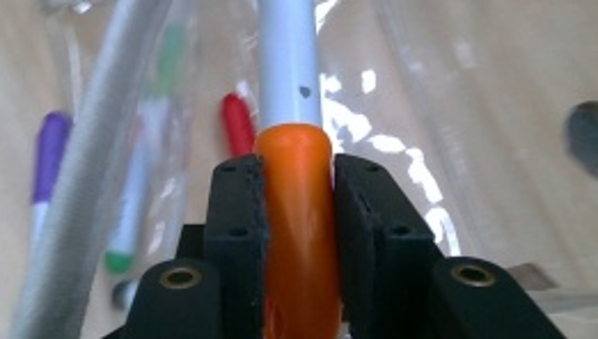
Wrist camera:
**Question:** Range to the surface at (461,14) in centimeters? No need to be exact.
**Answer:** 32 cm

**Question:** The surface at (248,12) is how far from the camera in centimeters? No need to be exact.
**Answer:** 29 cm

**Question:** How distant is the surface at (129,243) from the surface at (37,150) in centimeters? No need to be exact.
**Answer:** 6 cm

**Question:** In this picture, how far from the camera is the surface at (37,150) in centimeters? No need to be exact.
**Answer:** 23 cm

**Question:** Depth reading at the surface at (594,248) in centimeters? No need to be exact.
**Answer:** 30 cm

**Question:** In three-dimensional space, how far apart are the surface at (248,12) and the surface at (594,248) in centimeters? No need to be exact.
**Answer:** 24 cm

